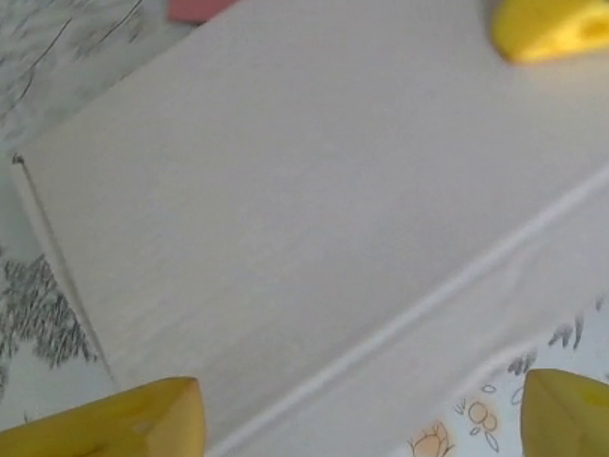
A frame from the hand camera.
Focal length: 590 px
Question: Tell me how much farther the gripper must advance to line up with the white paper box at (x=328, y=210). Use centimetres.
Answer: I'd say 8 centimetres.

